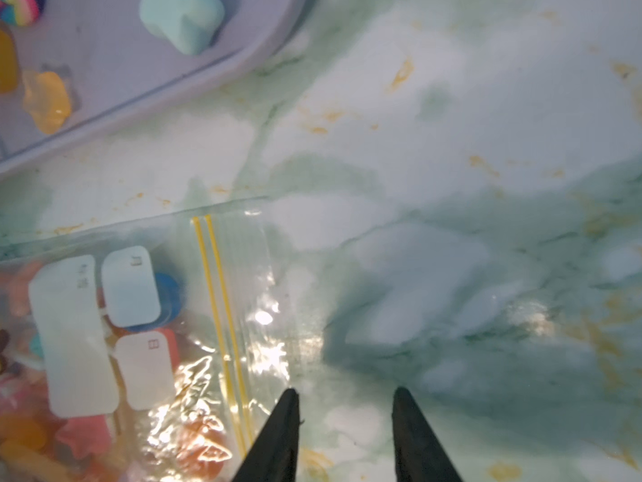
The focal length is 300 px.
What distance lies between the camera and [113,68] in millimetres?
113

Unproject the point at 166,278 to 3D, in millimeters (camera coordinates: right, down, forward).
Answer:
(-61, 14, 125)

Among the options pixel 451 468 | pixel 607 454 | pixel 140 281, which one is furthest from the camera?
pixel 140 281

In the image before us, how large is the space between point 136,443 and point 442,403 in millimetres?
120

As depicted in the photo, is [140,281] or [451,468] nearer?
[451,468]

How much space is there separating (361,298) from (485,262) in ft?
0.132

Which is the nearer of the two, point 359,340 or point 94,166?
point 359,340

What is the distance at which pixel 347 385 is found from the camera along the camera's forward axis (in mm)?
110

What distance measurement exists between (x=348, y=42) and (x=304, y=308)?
8.2 centimetres

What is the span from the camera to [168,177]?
4.60 inches

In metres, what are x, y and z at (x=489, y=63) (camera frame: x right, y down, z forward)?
(0.046, -0.045, 0.080)

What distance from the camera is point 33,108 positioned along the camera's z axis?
0.119 m

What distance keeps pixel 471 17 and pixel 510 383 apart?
10.1 centimetres

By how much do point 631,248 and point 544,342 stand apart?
3.3cm

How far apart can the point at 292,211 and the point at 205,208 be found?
0.114 feet

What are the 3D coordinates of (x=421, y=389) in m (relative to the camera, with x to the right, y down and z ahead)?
(0.034, 0.047, 0.101)

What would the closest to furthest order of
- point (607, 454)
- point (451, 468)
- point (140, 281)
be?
point (451, 468)
point (607, 454)
point (140, 281)

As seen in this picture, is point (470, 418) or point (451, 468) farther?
point (470, 418)

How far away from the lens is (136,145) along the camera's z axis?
0.118 metres

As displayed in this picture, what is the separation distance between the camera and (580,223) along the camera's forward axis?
0.261 ft

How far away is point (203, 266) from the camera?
11.9 centimetres

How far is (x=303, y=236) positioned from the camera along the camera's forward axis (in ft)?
0.344

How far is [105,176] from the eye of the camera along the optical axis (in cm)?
12.6
